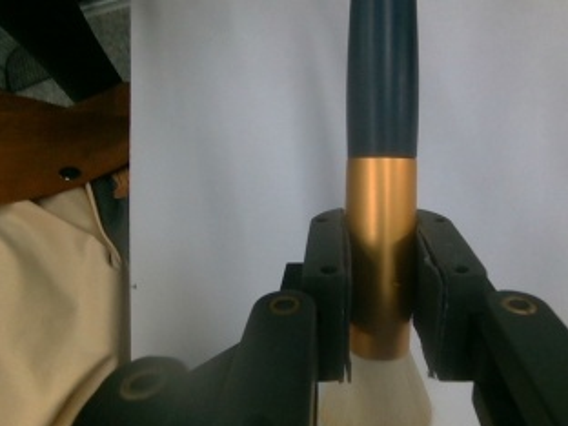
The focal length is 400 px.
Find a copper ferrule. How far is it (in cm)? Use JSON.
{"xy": [381, 208], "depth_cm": 7.6}
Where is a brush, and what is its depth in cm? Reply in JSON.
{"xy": [381, 115], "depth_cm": 7.4}
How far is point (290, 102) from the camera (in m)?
0.208
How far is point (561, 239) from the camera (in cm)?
17.2
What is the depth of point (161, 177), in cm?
20.3
